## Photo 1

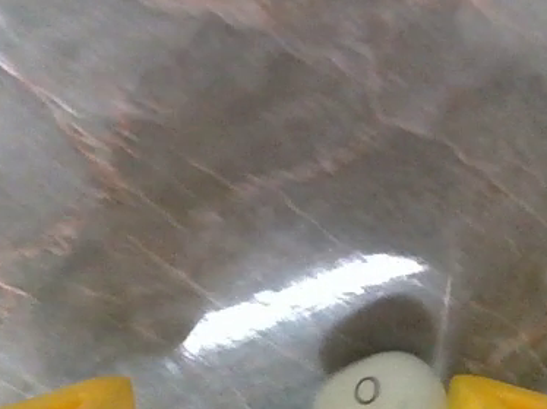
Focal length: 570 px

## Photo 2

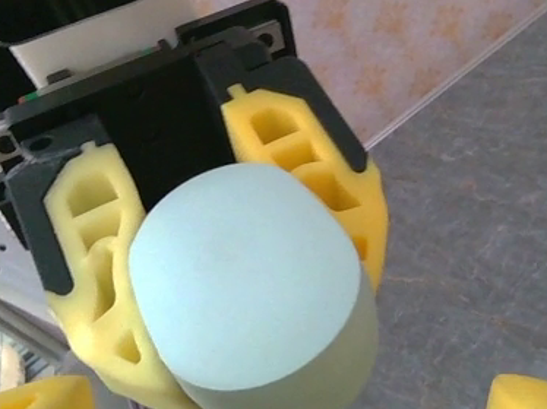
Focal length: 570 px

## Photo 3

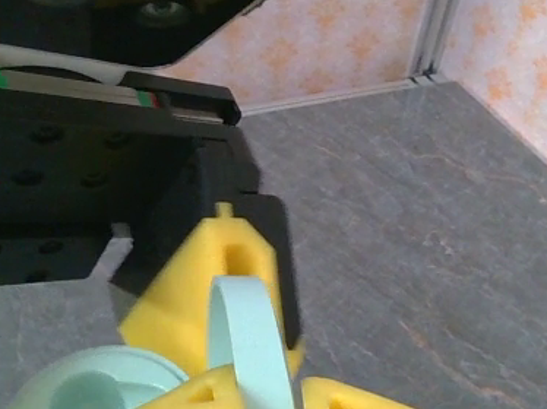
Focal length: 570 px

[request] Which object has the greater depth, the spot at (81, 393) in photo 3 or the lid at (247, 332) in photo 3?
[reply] The spot at (81, 393) in photo 3, I'd say.
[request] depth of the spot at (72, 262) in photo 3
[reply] Roughly 15.9 cm from the viewpoint.
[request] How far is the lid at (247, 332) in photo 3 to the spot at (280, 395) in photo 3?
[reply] The distance is about 1.3 cm.
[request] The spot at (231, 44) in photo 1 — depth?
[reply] Approximately 7.2 cm.
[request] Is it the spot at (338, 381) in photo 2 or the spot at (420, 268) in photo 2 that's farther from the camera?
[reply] the spot at (420, 268) in photo 2
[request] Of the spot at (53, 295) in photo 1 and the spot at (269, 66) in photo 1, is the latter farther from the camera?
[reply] No.
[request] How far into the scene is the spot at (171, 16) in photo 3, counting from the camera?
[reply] Looks like 9.8 cm.
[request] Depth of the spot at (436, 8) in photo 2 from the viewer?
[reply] It's roughly 81.3 cm from the lens.
